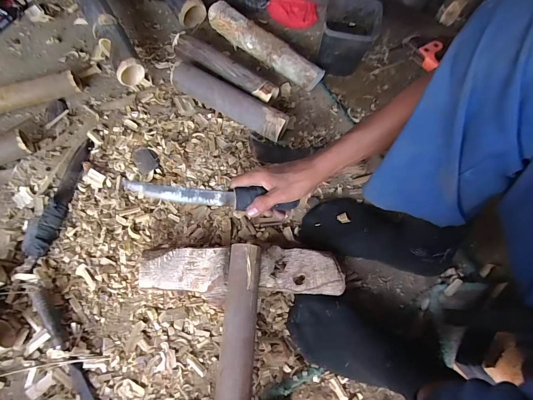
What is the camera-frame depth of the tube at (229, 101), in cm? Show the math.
Opposite edges: (171, 71), (284, 130)
Physical size across the line of sight ≈ 27.3 cm
Size in pixels = √((284 - 171)² + (130 - 71)²) = 127 px
Focal length ≈ 310 px
Depth = focal length × physical size / size in pixels = 310 × 27.3 / 127 = 66.6 cm
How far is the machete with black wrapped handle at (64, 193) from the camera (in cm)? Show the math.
Opposite edges: (93, 144), (22, 250)
Physical size across the line of sight ≈ 24.8 cm
Size in pixels = √((93 - 22)² + (250 - 144)²) = 128 px
Depth = focal length × physical size / size in pixels = 310 × 24.8 / 128 = 60.1 cm
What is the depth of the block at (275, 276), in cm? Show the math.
Opposite edges: (137, 278), (344, 276)
Physical size across the line of sight ≈ 35.0 cm
Size in pixels = √((344 - 137)² + (278 - 276)²) = 207 px
Depth = focal length × physical size / size in pixels = 310 × 35.0 / 207 = 52.4 cm
